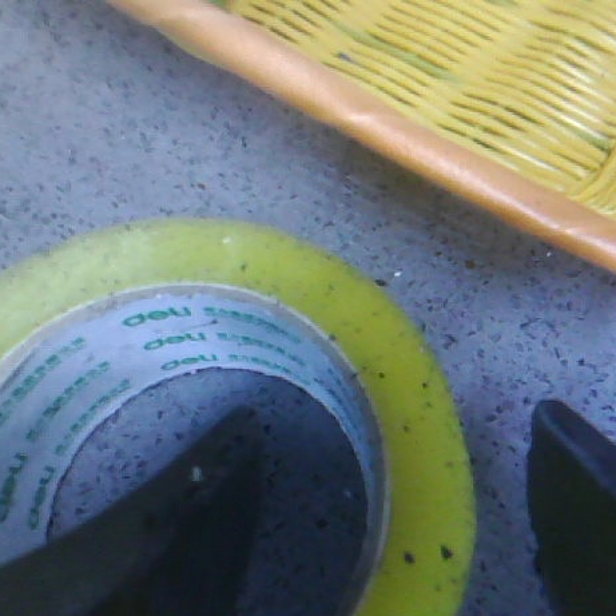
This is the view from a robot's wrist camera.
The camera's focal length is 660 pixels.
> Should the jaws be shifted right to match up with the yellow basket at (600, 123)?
Yes.
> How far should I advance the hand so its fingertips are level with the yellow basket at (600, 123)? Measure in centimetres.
Roughly 11.2 centimetres.
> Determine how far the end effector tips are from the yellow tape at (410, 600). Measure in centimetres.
That's about 1.9 centimetres.
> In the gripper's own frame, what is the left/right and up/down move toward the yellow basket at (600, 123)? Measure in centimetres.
Move the gripper 6.6 centimetres to the right and 4.9 centimetres up.
